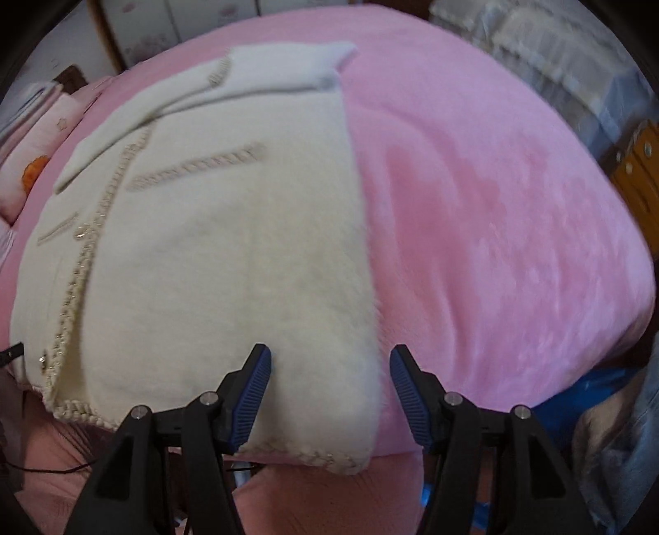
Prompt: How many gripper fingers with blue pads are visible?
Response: Two

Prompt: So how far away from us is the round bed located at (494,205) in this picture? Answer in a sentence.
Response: By my estimate, the round bed located at (494,205) is 14.6 centimetres from the camera.

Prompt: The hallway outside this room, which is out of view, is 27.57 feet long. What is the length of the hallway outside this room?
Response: 27.57 feet

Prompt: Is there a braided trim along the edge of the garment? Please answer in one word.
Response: Yes

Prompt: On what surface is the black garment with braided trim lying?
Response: The garment is white, on a pink bedspread.

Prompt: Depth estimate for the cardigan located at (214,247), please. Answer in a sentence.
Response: The camera's distance to the cardigan located at (214,247) comes out to 13.6 centimetres.

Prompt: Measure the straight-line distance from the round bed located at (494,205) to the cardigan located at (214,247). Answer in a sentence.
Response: A string stretched from the round bed located at (494,205) to the cardigan located at (214,247) would measure 18.8 centimetres.

